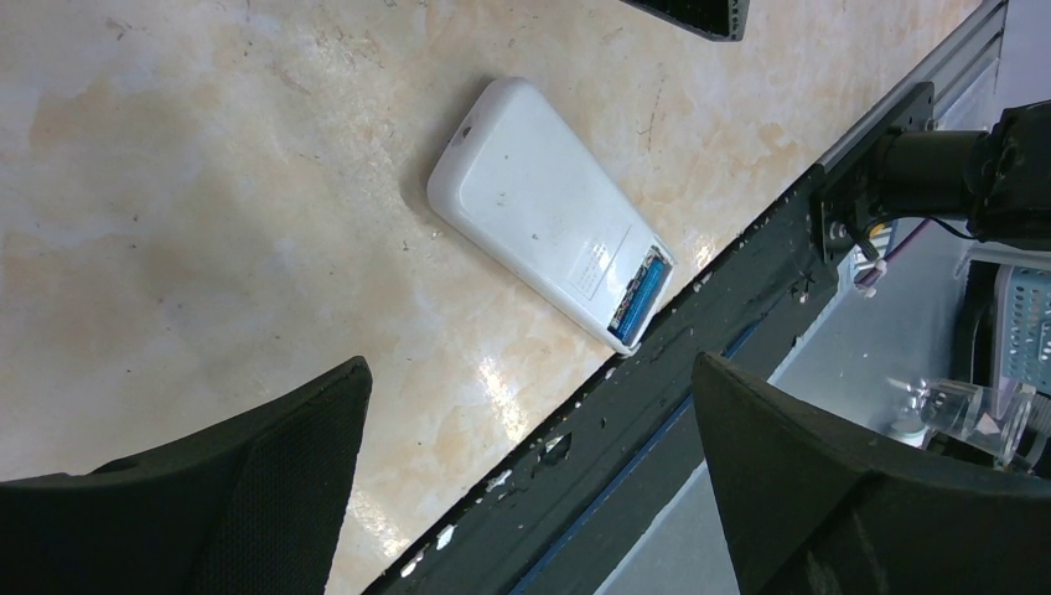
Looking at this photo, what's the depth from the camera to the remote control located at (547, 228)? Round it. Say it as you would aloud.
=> twenty centimetres
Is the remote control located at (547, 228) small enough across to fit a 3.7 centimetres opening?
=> no
